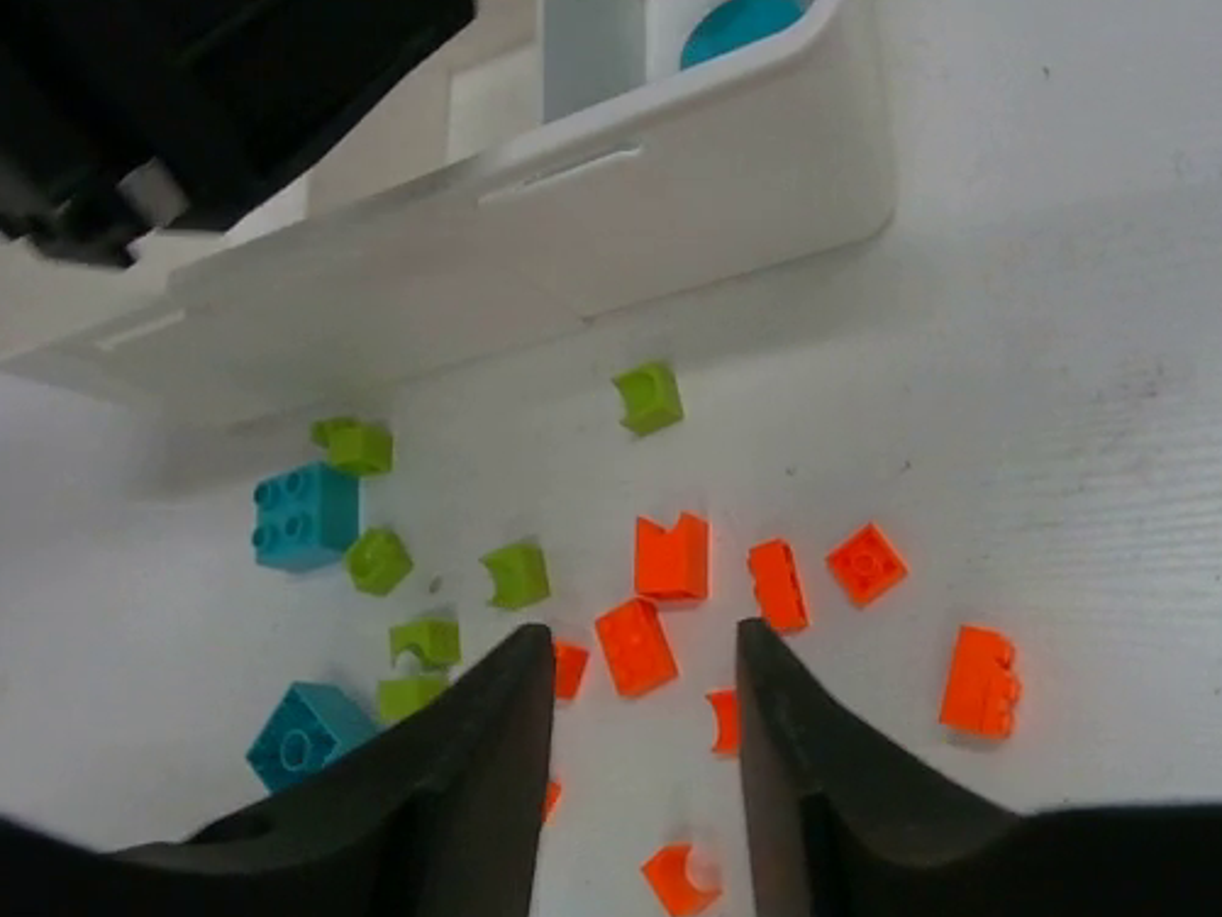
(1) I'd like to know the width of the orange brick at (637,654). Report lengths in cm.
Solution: 1.8 centimeters
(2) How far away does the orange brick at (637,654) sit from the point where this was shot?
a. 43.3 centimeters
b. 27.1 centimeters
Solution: b.
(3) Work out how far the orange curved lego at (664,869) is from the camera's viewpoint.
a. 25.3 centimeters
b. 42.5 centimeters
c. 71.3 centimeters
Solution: a.
